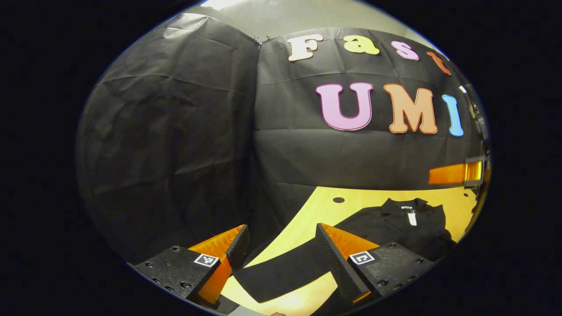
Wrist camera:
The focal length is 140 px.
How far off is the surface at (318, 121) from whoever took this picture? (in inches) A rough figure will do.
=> 28
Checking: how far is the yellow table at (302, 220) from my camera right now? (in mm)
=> 428
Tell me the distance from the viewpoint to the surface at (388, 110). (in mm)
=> 497
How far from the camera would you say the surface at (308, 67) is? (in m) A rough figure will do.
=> 0.65
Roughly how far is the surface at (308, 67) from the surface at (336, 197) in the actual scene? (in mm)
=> 826
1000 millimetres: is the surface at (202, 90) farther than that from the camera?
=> No
